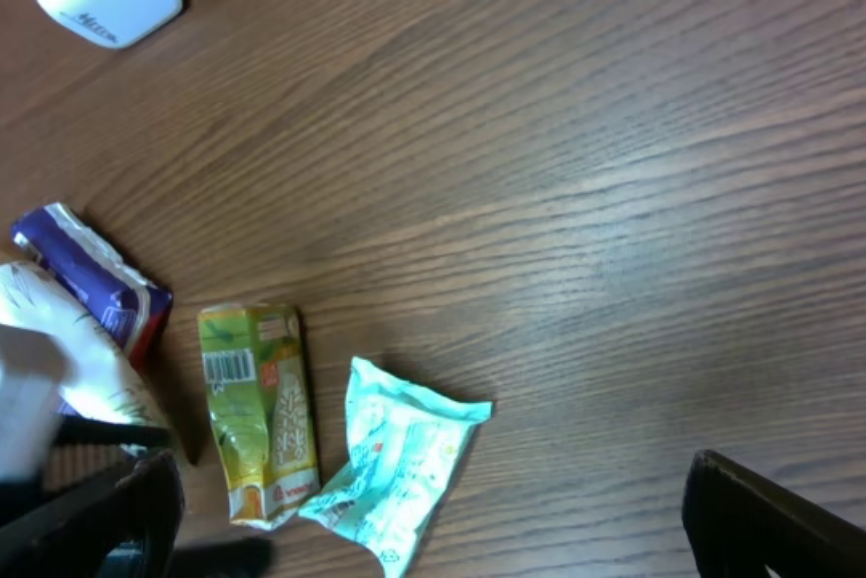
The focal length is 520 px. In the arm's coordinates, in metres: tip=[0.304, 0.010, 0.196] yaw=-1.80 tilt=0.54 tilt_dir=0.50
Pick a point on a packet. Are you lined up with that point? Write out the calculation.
Packet: at (408, 424)
Going straight down, the gripper lands at: (571, 337)
Error right in the image ≈ -0.087 m
Error up in the image ≈ -0.051 m
Image right, in the arm's axes = (cos(yaw), sin(yaw)) = (cos(-1.80), sin(-1.80)) = (-0.227, -0.974)
Image up, in the arm's axes = (-sin(yaw), cos(yaw)) = (0.974, -0.227)
Move = error right × image right + error up × image up = -0.087 × (-0.227, -0.974) + (-0.051) × (0.974, -0.227) = (-0.030, 0.096) m
New position = tip + move = (0.304, 0.010) + (-0.030, 0.096) = (0.274, 0.106) m
Distance to move = √((-0.030)² + 0.096²) = 0.101 m
Lined up (within 0.02 m)? 0.101 ≥ 0.02, so no
